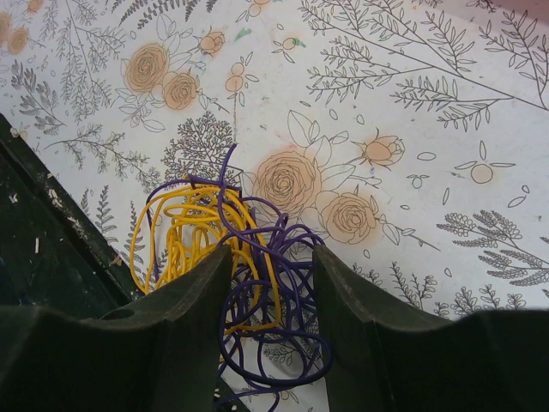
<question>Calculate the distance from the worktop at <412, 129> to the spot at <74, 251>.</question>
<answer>Roughly 24.9 cm in a straight line.</answer>
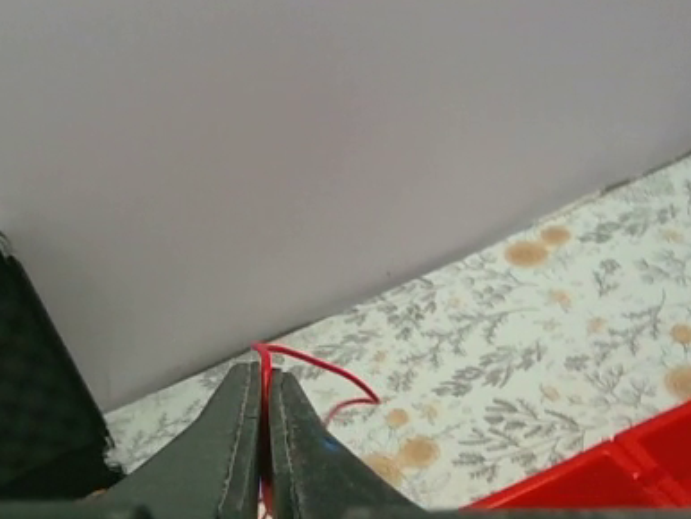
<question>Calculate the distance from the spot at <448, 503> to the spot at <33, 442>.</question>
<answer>Roughly 32.4 cm in a straight line.</answer>
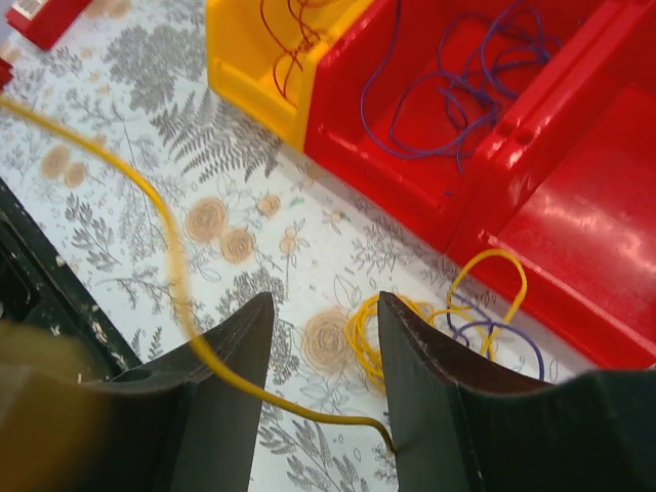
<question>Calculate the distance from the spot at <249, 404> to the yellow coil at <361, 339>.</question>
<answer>Roughly 16.0 cm in a straight line.</answer>
